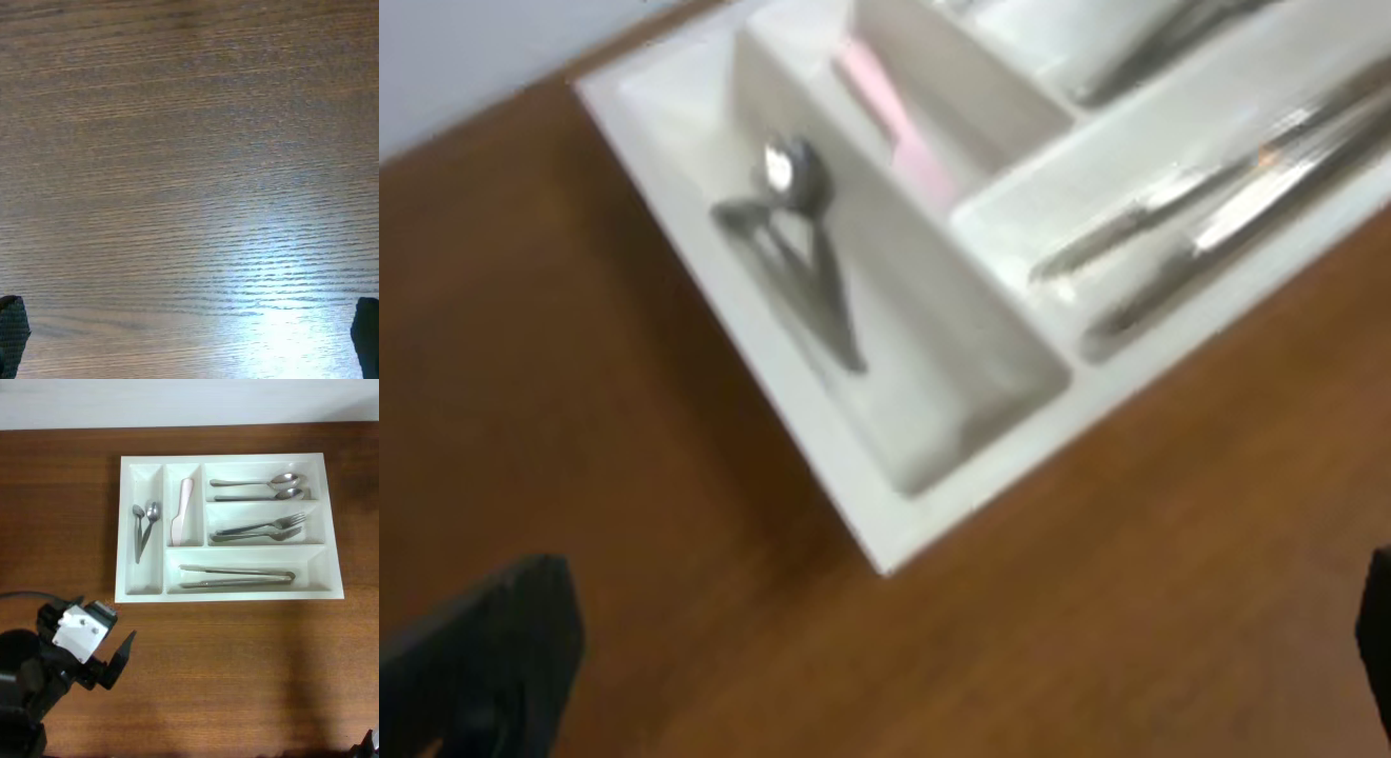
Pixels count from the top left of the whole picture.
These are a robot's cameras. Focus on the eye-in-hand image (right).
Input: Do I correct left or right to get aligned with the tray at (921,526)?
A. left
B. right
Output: A
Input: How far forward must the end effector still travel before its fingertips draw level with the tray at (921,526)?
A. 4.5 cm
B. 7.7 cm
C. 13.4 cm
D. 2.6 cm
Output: C
